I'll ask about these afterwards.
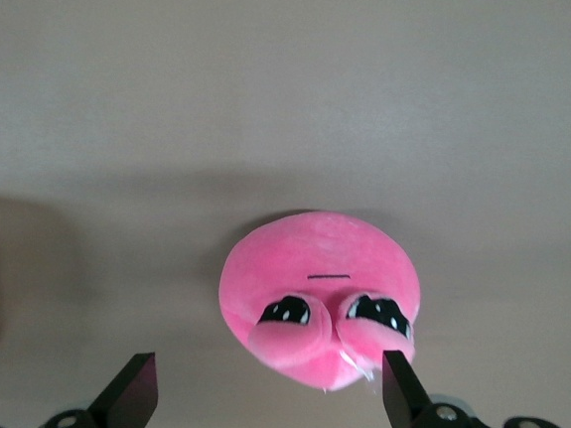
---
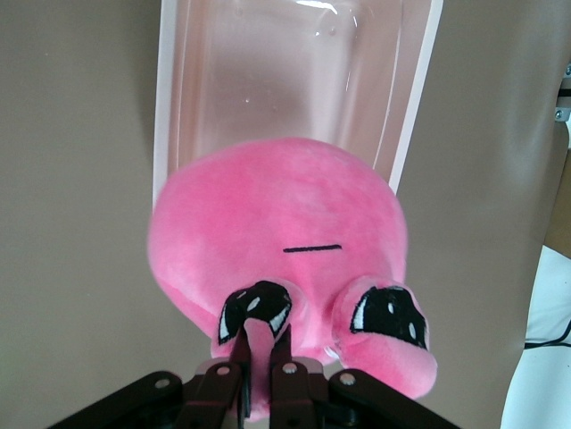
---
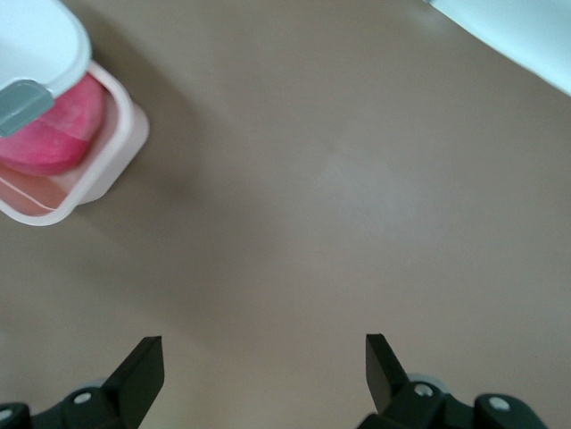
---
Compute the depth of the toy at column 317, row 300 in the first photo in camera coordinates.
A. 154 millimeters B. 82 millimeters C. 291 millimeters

C

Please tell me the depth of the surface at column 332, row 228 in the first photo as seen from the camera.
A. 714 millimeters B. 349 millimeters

B

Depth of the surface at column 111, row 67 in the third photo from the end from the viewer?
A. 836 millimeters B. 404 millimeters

B

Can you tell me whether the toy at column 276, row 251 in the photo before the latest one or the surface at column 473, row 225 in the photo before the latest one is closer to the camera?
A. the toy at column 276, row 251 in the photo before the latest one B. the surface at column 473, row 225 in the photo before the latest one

A

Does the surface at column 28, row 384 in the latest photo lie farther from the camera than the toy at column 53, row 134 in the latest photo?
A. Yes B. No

A

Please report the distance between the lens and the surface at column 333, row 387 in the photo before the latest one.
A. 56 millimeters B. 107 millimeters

B

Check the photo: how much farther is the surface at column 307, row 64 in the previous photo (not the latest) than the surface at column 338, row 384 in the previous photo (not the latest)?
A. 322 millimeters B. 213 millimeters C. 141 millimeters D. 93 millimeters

A

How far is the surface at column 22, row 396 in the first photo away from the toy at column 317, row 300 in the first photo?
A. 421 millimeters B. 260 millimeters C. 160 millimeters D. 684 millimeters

A

